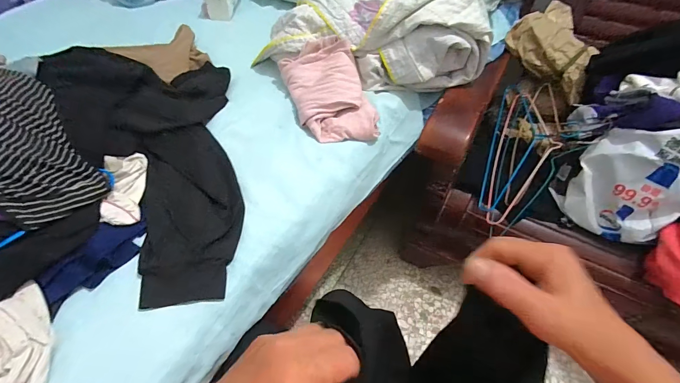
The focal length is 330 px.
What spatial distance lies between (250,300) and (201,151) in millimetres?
294

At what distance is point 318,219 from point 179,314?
0.25 m

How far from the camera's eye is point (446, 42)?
651 mm

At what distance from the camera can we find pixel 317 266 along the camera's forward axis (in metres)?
0.82

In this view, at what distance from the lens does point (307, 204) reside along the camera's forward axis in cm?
56.4

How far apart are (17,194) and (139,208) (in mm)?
150

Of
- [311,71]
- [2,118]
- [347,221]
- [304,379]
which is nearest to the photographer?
[304,379]

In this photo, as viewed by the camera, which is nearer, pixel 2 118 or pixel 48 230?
pixel 48 230

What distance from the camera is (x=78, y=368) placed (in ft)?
1.33

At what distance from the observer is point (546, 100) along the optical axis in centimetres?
87.7

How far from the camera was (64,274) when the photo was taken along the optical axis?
45.4 cm

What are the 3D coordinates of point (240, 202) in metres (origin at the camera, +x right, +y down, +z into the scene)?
(-0.165, 0.019, 0.545)

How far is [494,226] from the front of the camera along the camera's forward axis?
0.76 m

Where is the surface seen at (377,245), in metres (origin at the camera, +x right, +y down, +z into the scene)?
(0.129, 0.188, 1.141)

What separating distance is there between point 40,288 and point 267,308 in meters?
0.30

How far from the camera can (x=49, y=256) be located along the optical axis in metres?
0.45

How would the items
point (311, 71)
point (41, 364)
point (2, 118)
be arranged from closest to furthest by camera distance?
point (41, 364), point (2, 118), point (311, 71)

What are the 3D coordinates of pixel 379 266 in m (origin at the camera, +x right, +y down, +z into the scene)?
(0.130, 0.246, 1.084)

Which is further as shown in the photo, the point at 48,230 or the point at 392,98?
the point at 392,98

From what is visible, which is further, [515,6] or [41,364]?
[515,6]

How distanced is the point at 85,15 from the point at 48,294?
1.10 m

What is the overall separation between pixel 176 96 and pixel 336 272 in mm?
683

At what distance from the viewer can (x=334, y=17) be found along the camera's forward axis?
718mm
